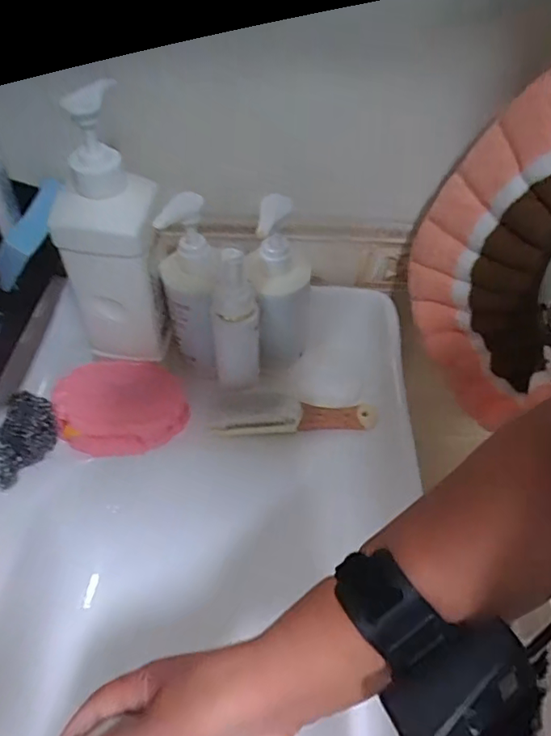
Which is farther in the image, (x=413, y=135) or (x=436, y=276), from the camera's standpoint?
(x=436, y=276)

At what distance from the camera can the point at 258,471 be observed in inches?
21.23

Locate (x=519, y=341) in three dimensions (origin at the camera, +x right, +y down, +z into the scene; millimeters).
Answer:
(254, -27, 557)

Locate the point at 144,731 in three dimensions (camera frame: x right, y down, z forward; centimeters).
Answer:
(-6.6, 18.3, 27.1)

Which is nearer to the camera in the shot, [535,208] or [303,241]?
[535,208]

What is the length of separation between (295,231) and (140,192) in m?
0.185

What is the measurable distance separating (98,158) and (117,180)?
0.025 metres

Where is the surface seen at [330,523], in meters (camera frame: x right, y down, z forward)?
(0.056, 0.158, 0.546)

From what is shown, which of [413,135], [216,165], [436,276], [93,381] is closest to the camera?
[413,135]

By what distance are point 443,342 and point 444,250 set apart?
103 millimetres

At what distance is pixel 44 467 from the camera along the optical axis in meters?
0.512

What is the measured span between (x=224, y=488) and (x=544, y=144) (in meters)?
0.415

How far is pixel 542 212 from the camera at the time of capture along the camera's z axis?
0.458m

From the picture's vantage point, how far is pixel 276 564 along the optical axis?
0.547 meters

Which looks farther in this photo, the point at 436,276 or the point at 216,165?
the point at 216,165

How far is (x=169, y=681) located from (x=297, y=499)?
272 millimetres

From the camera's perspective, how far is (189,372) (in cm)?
57.8

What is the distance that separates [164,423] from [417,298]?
0.995 feet

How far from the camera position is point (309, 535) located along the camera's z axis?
548 millimetres

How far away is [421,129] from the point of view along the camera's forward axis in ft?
1.379

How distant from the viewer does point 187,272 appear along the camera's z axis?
19.50 inches

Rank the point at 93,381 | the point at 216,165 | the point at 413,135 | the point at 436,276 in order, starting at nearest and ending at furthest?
the point at 413,135
the point at 93,381
the point at 436,276
the point at 216,165

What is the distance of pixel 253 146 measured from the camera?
1.802ft
